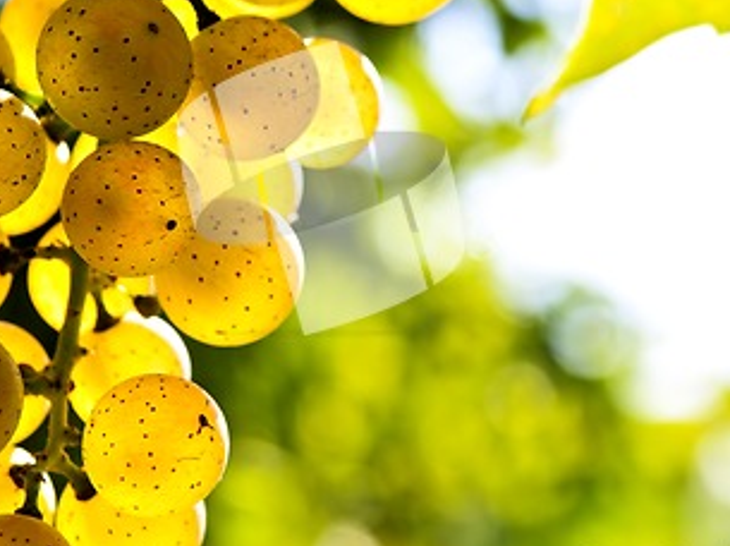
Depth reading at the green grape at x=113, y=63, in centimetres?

24.4 cm

